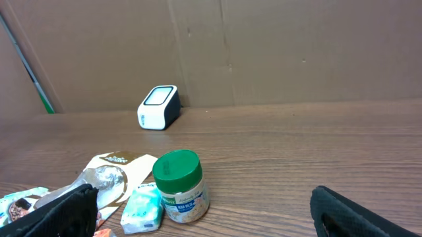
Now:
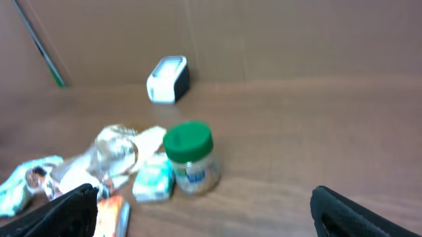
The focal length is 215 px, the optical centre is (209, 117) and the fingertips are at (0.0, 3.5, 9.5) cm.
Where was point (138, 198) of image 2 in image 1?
[126, 229]
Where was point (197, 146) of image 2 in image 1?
[186, 174]
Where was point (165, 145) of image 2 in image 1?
[154, 174]
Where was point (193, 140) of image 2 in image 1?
[182, 167]
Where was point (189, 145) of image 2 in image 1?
[178, 172]
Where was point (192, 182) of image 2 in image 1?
[181, 211]
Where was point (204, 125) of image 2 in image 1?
[194, 152]
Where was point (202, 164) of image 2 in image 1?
[191, 192]
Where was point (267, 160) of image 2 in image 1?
[256, 187]
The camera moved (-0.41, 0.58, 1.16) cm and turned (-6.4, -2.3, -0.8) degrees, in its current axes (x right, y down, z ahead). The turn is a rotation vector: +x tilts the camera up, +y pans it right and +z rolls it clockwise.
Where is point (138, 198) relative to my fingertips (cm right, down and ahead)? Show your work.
Same point in image 1: (126, 229)
Lens distortion: small
Without the rotation = (126, 229) rotated by (6.4, 2.3, 0.8) degrees = (138, 198)
Parallax in x = 138 - 138 = 0 px, too small to triangulate
Depth ≈ 30.0 cm
Right of the camera = (x - centre x) · depth / focal length = (138 - 209) · 30.0 / 215 = -9.9 cm
Down from the camera = (y - centre y) · depth / focal length = (198 - 117) · 30.0 / 215 = 11.3 cm
Offset = (right, down, depth) - fingertips = (-9.9, 11.3, 30.0) - (0.0, 3.5, 9.5) = (-9.9, 7.8, 20.5) cm
Is that point where the fingertips would close? no
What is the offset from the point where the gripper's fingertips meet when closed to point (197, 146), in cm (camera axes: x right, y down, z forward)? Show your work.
Same point in image 1: (186, 174)
Lens distortion: small
Without the rotation = (186, 174) rotated by (6.4, 2.3, 0.8) degrees = (195, 149)
Parallax in y = 149 - 146 = 3 px, too small to triangulate
Depth ≈ 26.2 cm
Right of the camera = (x - centre x) · depth / focal length = (197 - 209) · 26.2 / 215 = -1.5 cm
Down from the camera = (y - centre y) · depth / focal length = (146 - 117) · 26.2 / 215 = 3.5 cm
Offset = (right, down, depth) - fingertips = (-1.5, 3.5, 26.2) - (0.0, 3.5, 9.5) = (-1.5, 0.0, 16.7) cm
Is that point where the fingertips would close? no
